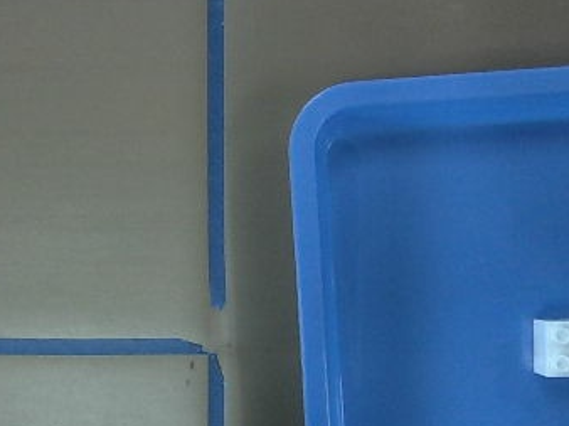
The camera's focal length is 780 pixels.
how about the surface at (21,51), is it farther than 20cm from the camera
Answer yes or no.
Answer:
yes
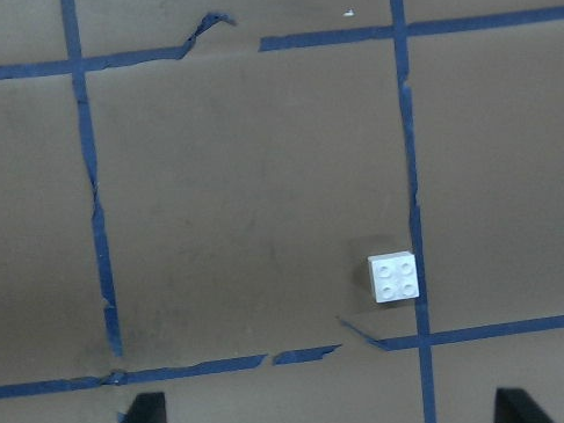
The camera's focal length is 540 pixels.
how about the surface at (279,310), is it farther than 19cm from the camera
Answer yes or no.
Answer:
yes
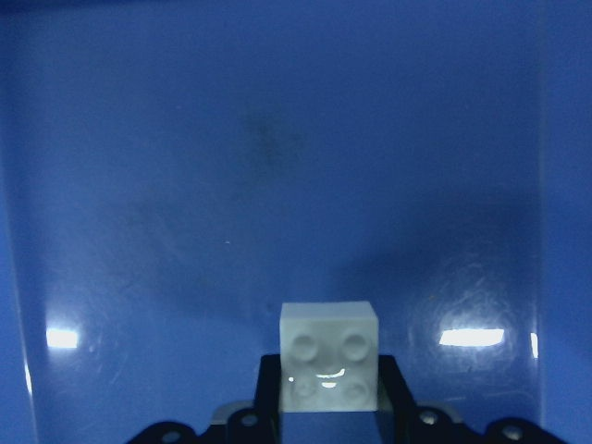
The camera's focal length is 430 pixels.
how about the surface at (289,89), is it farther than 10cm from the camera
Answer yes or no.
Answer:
yes
